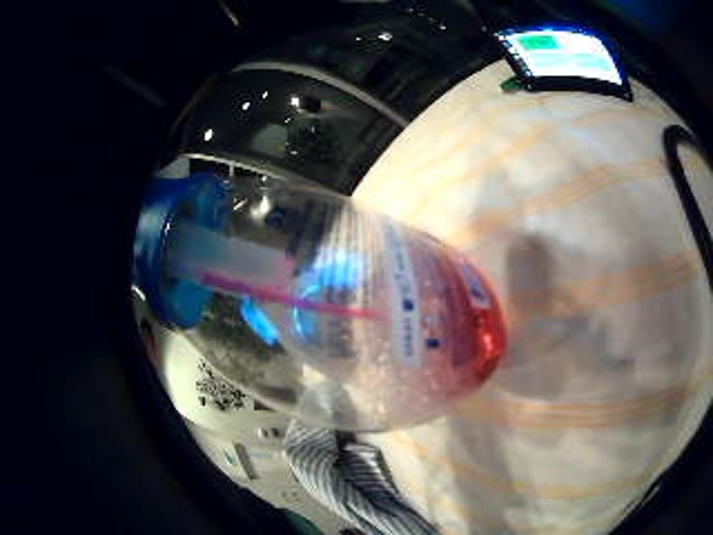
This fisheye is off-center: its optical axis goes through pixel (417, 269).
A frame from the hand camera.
Which lies at a shorter distance from the camera: pixel (x=344, y=174) or pixel (x=491, y=388)?
Answer: pixel (x=491, y=388)
Tell me if pixel (x=317, y=150) is beyond 3 metres from the camera. (Y/N)
Answer: N.
Tell me how far into the scene pixel (x=515, y=362) sits, measured from the camera. In meters, please. Leave out the unit.
Answer: 0.088
If you stretched a string from pixel (x=399, y=306) straight to pixel (x=281, y=141), how long would it be? In meters, please. Leave out the unit.
Answer: 2.686
